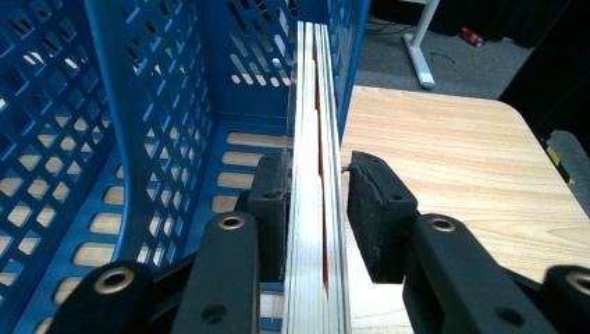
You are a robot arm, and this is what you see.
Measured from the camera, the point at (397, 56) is 1.497 metres away.
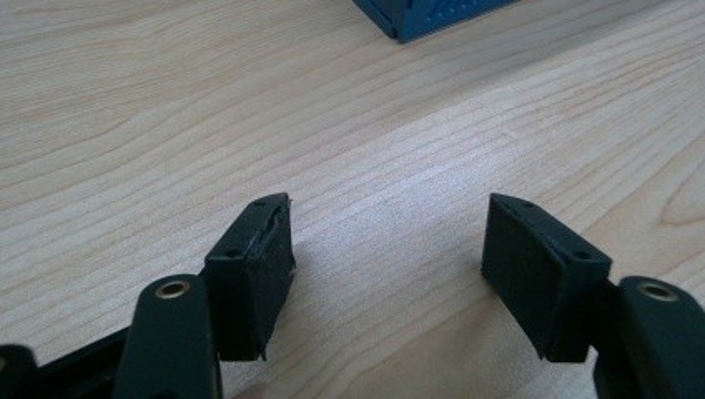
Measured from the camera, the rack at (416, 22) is 0.152 metres away.
